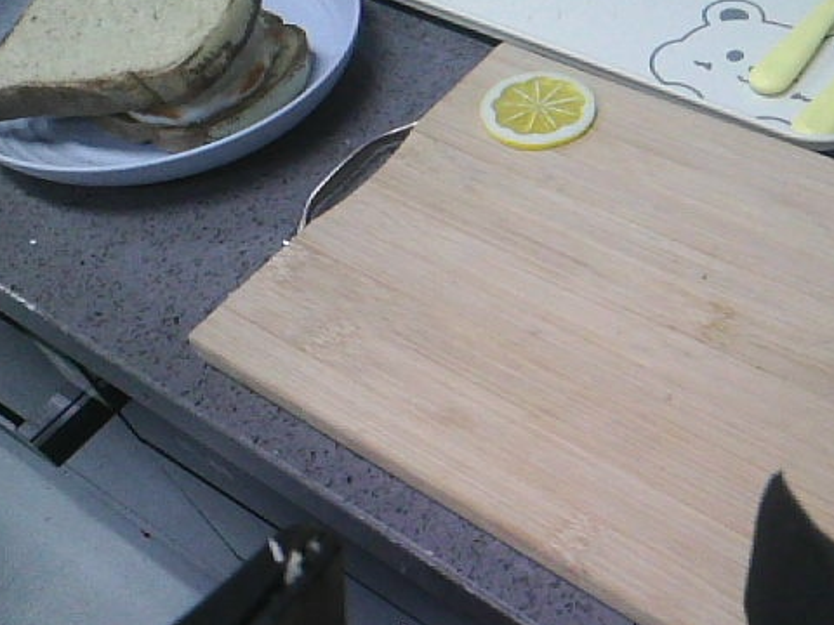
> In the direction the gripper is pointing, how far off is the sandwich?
33.4 centimeters.
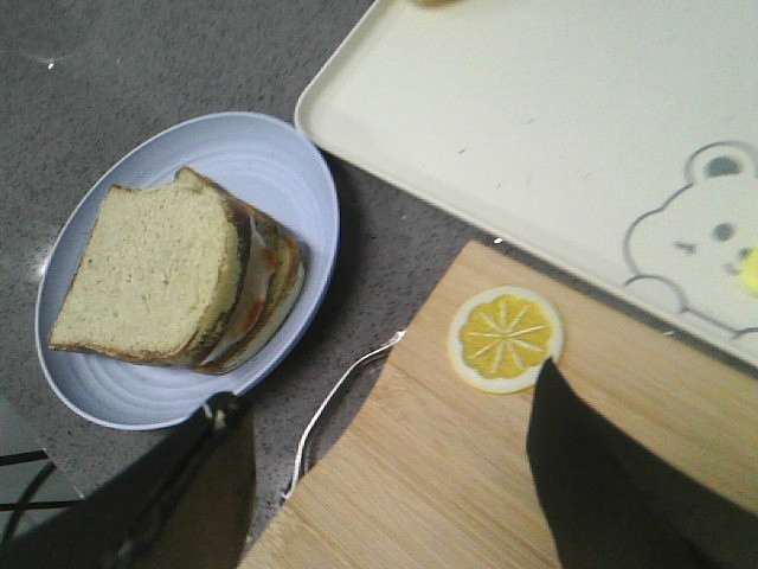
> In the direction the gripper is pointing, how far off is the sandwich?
20.1 centimeters.
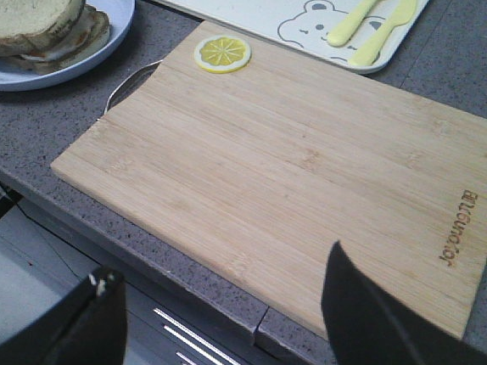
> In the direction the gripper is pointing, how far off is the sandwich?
32.1 centimeters.
